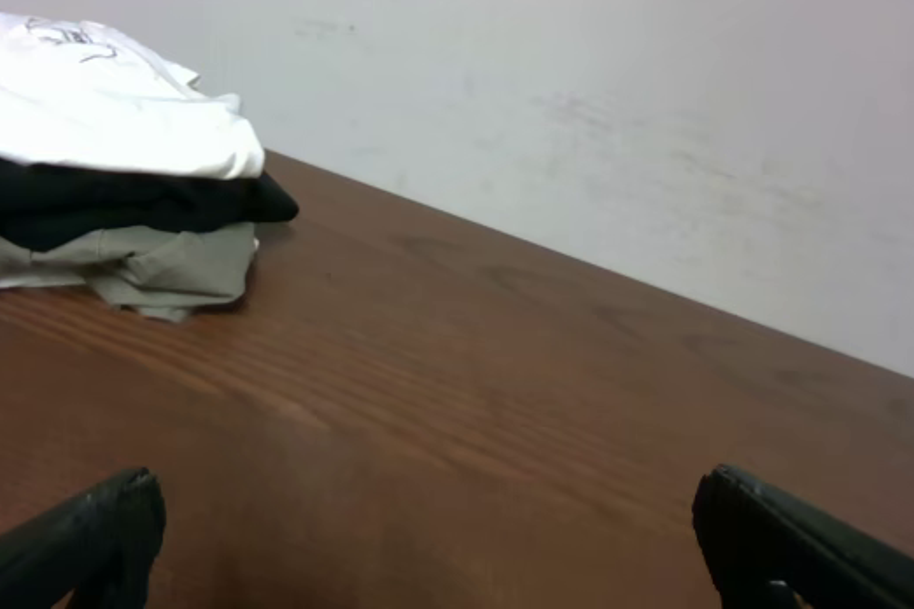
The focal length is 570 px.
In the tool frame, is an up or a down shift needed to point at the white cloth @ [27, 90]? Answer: Up.
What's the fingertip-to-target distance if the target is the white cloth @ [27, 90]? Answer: About 33.3 cm.
